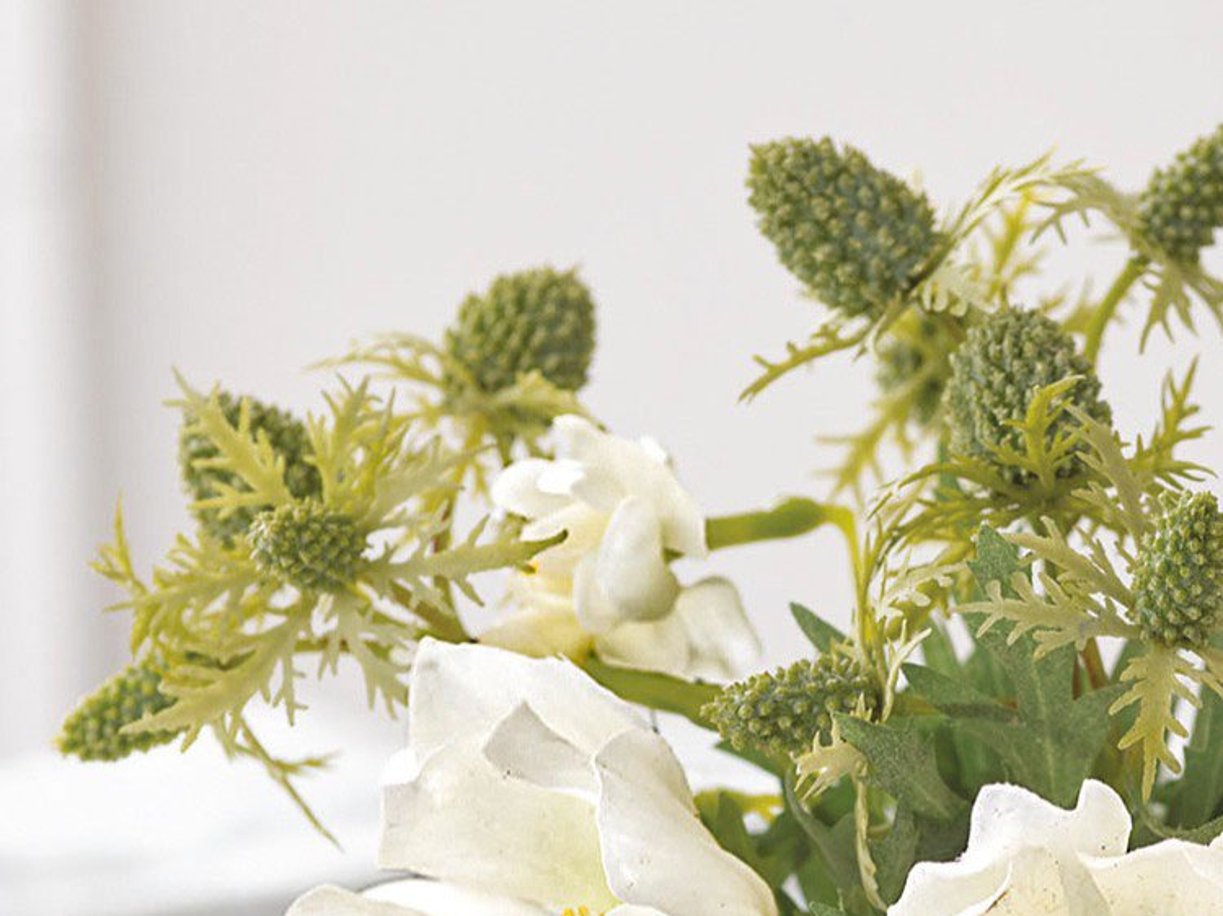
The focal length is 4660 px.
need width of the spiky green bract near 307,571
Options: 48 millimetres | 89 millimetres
48 millimetres
